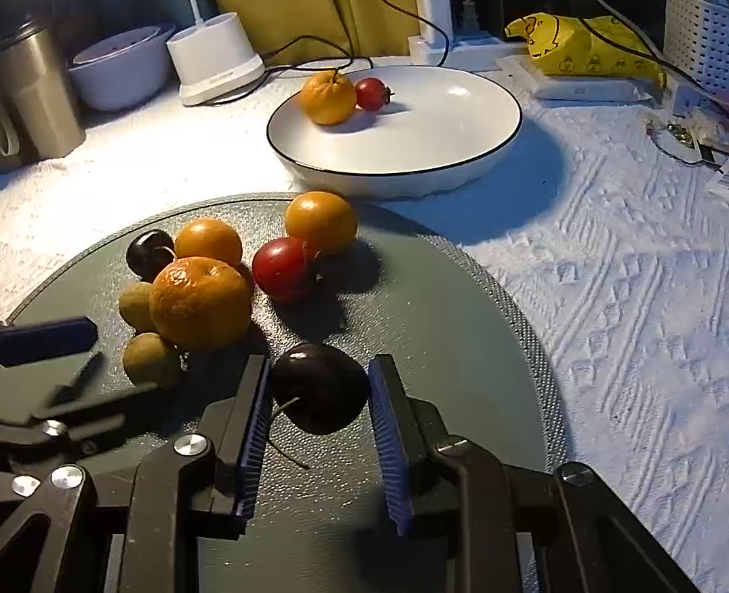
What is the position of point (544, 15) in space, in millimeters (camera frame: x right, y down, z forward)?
(177, -253, 297)

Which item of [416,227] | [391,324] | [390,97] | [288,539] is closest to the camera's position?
[288,539]

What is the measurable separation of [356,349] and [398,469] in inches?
3.90

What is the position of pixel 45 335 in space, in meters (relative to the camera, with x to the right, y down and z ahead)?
(-0.145, 0.022, 0.150)

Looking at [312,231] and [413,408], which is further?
[312,231]

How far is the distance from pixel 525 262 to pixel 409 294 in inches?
2.51

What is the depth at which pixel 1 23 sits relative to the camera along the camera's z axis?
0.303 metres

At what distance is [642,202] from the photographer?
0.219 metres

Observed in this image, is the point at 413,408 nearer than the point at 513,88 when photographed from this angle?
Yes

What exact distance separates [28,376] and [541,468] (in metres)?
0.253

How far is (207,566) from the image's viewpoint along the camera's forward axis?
11.8 cm

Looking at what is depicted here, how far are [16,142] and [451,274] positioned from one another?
46.5 cm

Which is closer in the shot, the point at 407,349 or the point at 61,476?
the point at 61,476

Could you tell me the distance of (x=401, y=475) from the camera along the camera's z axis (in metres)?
0.076

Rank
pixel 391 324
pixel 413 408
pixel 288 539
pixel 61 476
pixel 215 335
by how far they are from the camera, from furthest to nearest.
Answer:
pixel 391 324
pixel 215 335
pixel 288 539
pixel 413 408
pixel 61 476

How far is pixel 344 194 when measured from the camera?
237 mm

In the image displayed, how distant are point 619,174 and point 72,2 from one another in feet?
2.241

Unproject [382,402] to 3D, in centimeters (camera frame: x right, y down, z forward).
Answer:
(0.5, 2.6, 10.2)

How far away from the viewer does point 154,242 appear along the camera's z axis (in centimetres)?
20.5

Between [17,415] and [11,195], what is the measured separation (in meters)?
0.306

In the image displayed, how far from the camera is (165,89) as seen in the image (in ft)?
1.461

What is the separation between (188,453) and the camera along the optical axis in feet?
0.245

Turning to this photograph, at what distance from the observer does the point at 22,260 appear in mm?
245
